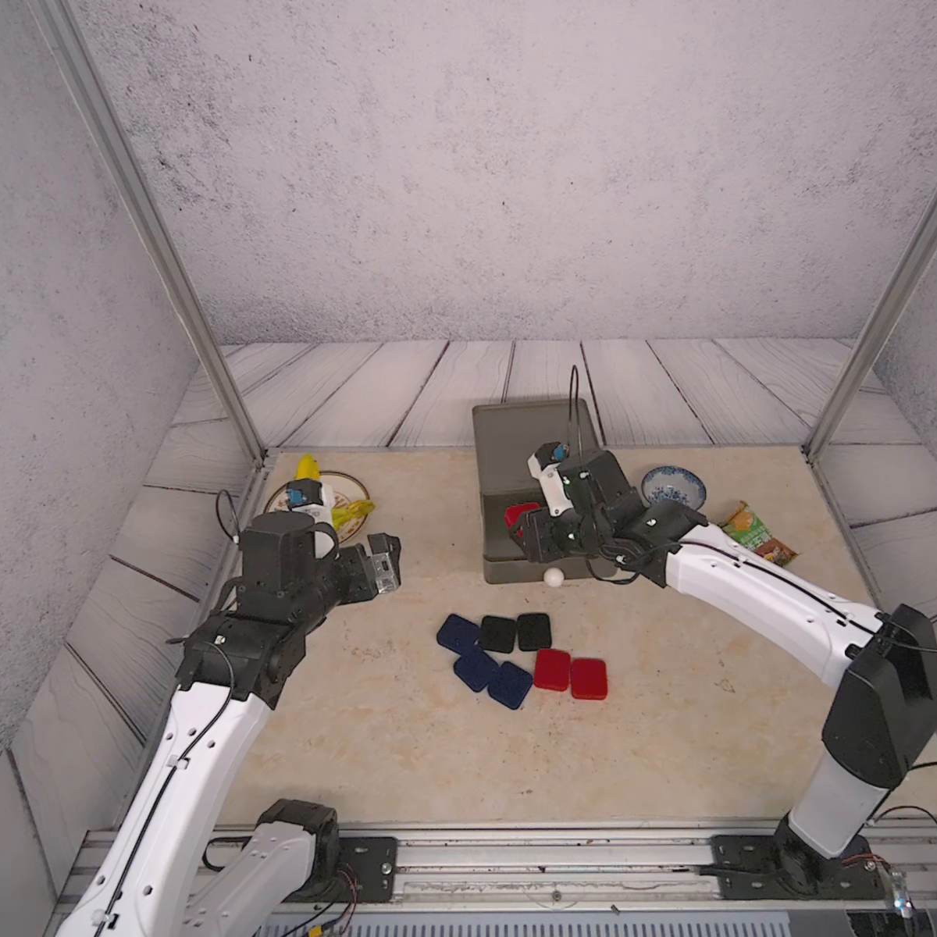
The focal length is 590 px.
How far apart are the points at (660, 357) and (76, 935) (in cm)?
107.6
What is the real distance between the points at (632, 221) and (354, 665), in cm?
82.3
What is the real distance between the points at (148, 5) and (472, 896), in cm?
116.6
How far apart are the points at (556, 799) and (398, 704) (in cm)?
26.6
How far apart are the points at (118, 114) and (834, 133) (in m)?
0.986
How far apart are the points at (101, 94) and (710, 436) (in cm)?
116.0
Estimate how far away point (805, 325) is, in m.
1.060
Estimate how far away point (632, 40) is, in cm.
74.5
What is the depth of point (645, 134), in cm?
82.8
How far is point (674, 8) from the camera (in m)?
0.721
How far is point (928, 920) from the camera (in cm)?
71.1
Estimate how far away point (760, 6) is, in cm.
72.3
